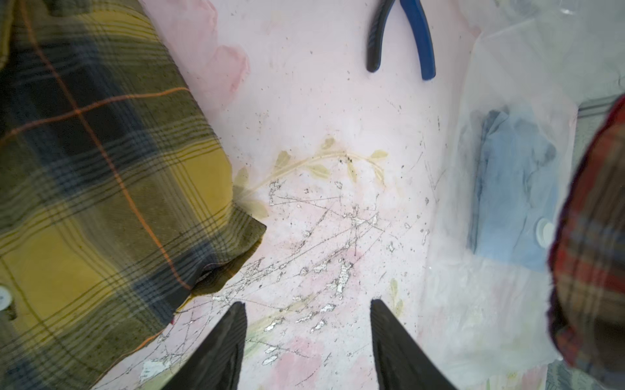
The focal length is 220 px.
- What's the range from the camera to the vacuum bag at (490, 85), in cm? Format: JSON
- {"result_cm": 37.5}
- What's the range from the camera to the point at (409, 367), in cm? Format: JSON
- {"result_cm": 6.2}
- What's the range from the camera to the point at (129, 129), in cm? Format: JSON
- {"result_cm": 13.1}
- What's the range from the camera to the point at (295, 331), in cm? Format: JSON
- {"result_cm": 22.7}
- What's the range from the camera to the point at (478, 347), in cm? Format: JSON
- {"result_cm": 37.3}
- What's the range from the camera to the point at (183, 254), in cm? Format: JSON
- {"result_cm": 13.6}
